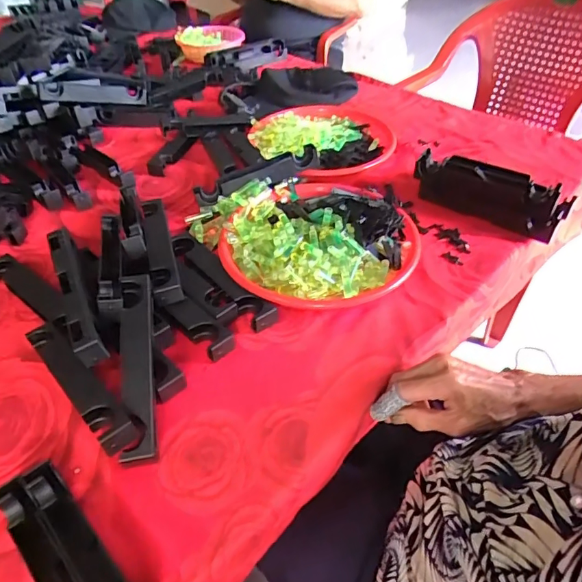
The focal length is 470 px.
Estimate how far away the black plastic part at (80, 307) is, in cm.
50.9
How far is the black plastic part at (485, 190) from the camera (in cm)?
67.7
